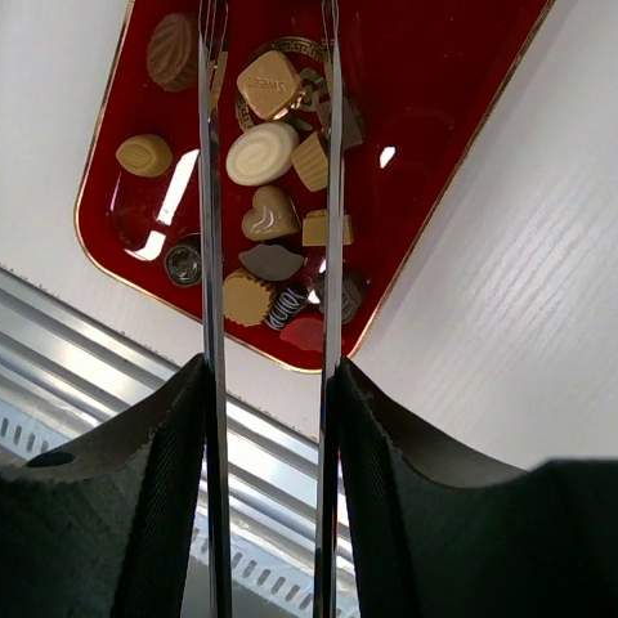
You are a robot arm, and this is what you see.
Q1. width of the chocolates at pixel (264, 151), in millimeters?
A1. ~26 millimeters

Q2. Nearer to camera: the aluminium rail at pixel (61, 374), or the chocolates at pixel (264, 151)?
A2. the chocolates

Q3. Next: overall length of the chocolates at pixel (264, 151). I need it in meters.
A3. ~0.038 meters

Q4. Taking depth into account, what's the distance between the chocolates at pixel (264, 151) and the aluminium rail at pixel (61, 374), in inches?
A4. ~8.0 inches

